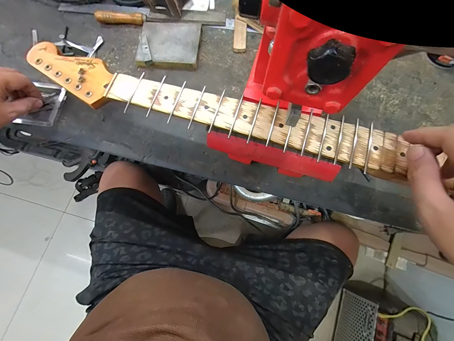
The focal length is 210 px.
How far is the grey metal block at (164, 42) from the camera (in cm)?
40.5
